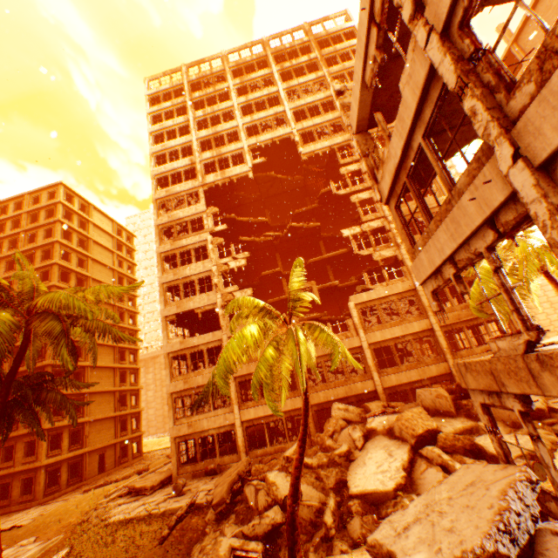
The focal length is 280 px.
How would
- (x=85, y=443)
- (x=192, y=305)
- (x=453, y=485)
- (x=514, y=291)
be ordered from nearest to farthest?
(x=514, y=291) → (x=453, y=485) → (x=192, y=305) → (x=85, y=443)

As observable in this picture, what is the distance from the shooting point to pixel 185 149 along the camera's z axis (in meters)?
30.3

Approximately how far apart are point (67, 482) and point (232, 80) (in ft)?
150

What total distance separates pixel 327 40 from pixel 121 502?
46.3 m

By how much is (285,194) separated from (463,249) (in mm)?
27427

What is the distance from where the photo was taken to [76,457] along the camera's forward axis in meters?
29.7

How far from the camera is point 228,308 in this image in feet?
31.0

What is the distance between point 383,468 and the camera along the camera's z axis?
449 inches

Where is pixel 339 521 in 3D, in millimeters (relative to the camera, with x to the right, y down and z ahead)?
(2184, 8751, 10055)

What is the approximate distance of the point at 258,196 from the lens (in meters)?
30.9

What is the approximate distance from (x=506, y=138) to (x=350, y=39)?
118 ft

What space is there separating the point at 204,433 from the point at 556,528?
768 inches

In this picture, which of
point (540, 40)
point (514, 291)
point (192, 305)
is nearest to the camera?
point (514, 291)

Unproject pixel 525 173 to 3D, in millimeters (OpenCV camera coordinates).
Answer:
(3355, -1443, 3801)

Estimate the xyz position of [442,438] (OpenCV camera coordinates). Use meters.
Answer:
(6.82, 6.63, 11.63)

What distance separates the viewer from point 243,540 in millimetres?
8258

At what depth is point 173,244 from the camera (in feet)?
83.0

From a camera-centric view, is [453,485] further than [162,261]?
No

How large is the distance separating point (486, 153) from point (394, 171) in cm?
354

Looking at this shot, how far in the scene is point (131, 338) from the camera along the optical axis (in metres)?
12.5

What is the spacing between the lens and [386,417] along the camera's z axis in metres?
14.6

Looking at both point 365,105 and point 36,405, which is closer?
point 365,105

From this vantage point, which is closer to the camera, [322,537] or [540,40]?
[322,537]
